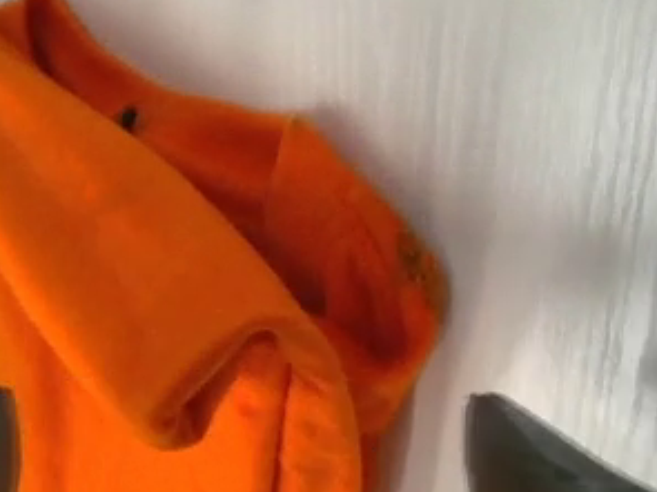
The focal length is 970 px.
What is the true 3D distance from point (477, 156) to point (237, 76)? The estimated distance from point (237, 76) to point (477, 156) is 7.9 centimetres.
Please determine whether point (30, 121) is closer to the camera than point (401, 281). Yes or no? no
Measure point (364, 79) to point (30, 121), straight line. The 3D distance between point (364, 79) and point (30, 121) comes to 7.9 centimetres.
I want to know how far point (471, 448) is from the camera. In this image, the depth of point (471, 448) is roughly 14.6 centimetres.
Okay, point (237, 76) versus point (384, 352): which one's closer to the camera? Looking at point (237, 76) and point (384, 352), what sits nearer the lens is point (384, 352).
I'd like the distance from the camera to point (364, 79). The depth of point (364, 79) is 19.3 centimetres.
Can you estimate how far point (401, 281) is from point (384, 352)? As the crow flies, point (384, 352) to point (401, 281) is 1.5 centimetres.
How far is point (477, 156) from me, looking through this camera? The distance from the camera to point (477, 156) comes out to 17.2 centimetres.
